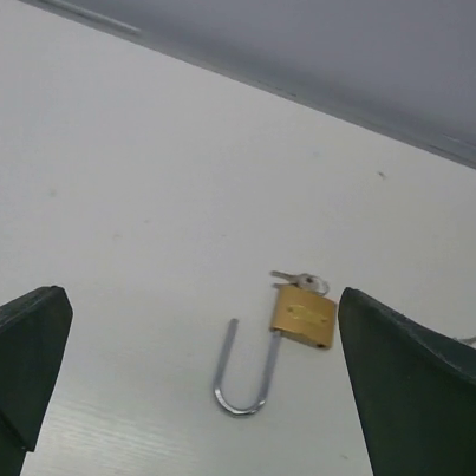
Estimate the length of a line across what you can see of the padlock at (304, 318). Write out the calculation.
Real span ≈ 4.8 cm
Opposite edges: (298, 341), (312, 292)
Span in the image = √((312 − 298)² + (341 − 292)²) = 51 px
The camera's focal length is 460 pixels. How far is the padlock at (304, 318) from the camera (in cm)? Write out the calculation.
Depth = focal length × real span / span in the image = 460 × 4.8 / 51 = 43.3 cm
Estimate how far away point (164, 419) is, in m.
0.356
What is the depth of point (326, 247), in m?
0.477
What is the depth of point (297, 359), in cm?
40.7
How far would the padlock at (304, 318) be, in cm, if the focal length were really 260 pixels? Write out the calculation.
Depth = focal length × real span / span in the image = 260 × 4.8 / 51 = 24.5 cm
